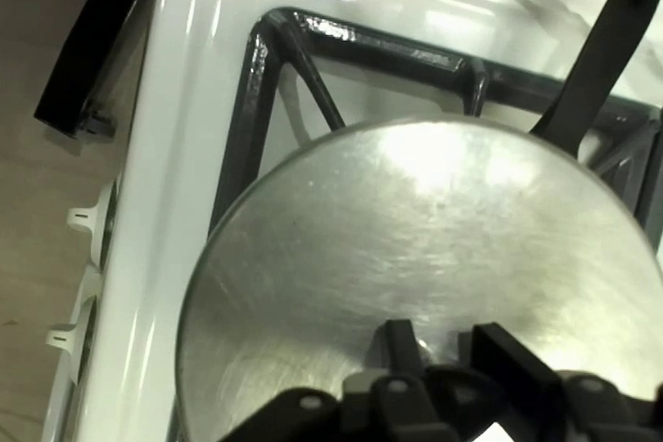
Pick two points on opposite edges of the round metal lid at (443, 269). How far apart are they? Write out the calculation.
True span: about 13.5 cm
Edges: (185, 301), (648, 244)
Span in pixels = sqrt((648 - 185)^2 + (301 - 244)^2) = 466 px
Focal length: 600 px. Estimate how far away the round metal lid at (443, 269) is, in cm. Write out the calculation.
Depth = focal length * true span / span in pixels = 600 * 13.5 / 466 = 17.4 cm
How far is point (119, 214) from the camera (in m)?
0.310
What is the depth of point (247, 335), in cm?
17.1
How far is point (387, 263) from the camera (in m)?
0.171
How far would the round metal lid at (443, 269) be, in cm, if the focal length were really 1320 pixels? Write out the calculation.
Depth = focal length * true span / span in pixels = 1320 * 13.5 / 466 = 38.2 cm
